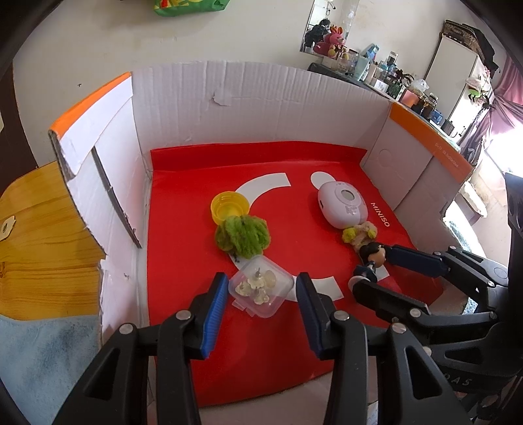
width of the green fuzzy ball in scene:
1.5 in
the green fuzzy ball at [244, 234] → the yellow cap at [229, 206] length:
1.4 in
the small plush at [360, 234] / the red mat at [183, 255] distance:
5.7 in
